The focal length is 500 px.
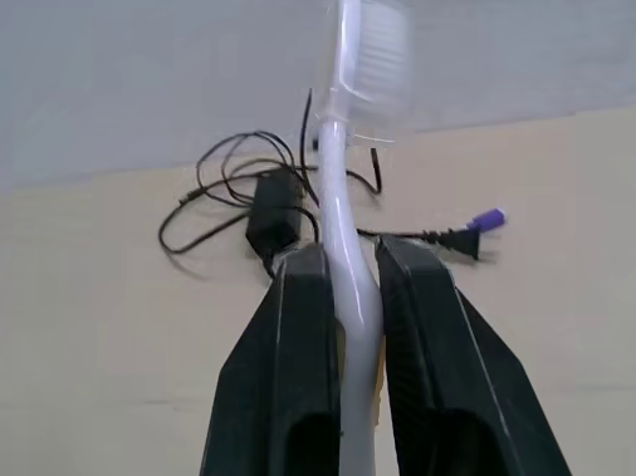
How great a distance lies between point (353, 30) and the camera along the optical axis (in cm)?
13.4

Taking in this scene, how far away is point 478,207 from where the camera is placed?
17.56 inches

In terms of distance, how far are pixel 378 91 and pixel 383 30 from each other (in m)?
0.020

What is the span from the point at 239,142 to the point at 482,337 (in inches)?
21.42

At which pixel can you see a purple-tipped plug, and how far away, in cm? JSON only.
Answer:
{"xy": [487, 222], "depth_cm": 41.6}

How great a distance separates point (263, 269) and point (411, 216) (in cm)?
14.4

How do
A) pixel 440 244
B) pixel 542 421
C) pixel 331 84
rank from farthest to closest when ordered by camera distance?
pixel 440 244 → pixel 331 84 → pixel 542 421

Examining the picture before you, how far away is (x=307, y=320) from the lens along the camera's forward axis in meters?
0.068

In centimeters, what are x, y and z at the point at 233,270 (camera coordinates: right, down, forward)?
(-7.8, 3.0, 46.2)

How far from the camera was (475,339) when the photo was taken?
0.067 metres

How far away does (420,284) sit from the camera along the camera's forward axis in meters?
0.075

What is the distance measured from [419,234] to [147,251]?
274mm

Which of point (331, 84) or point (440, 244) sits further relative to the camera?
point (440, 244)

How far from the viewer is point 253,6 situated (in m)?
0.524

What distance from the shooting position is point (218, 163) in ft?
1.942

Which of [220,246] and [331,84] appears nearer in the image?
[331,84]

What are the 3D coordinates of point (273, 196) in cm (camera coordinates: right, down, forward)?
(-4.2, -4.0, 47.4)

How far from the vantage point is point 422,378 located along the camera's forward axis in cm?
6.3
